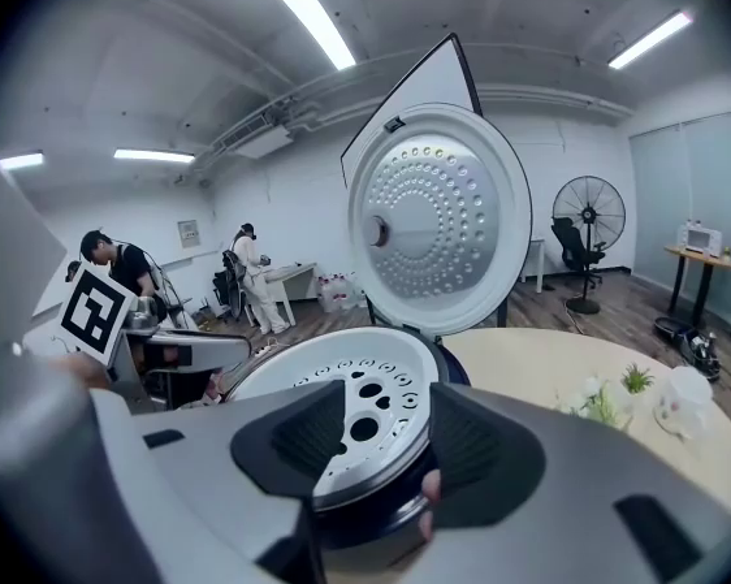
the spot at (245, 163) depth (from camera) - 312.5 centimetres
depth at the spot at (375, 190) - 25.7 centimetres
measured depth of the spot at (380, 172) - 23.8 centimetres
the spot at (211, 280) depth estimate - 381.4 centimetres
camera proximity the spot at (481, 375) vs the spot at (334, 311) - the spot at (481, 375)
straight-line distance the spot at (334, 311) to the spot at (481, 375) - 265.2 centimetres
